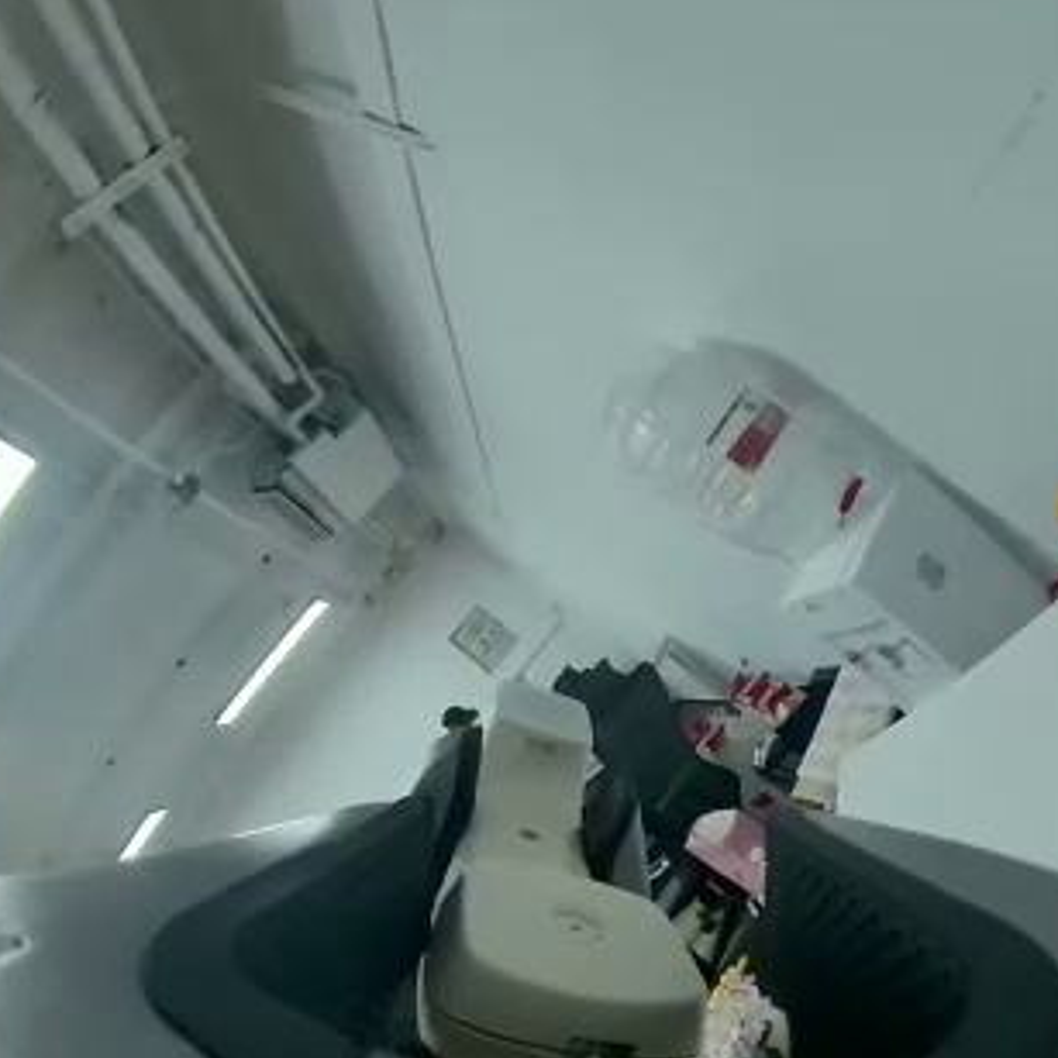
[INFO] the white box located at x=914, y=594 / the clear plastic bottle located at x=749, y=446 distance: 38.2 cm
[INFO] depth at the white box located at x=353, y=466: 298.4 cm
